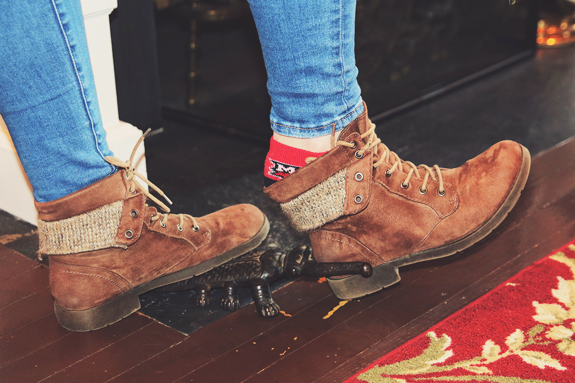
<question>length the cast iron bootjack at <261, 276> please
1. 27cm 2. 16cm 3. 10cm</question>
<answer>1.</answer>
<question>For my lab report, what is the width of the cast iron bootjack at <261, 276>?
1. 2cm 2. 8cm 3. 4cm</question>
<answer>2.</answer>
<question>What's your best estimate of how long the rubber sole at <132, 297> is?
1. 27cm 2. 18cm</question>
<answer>1.</answer>
